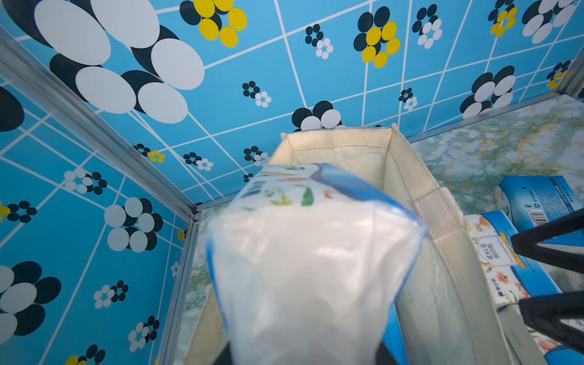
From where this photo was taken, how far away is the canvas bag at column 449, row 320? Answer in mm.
approx. 172 mm
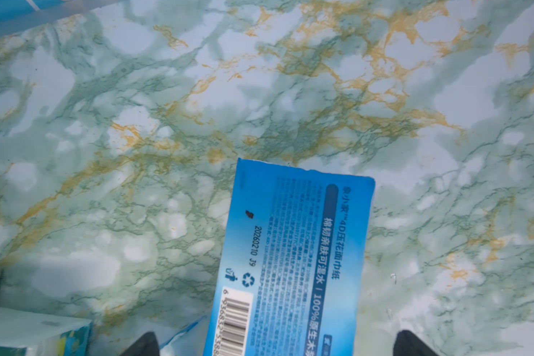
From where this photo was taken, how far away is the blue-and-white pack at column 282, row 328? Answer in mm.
approx. 139 mm
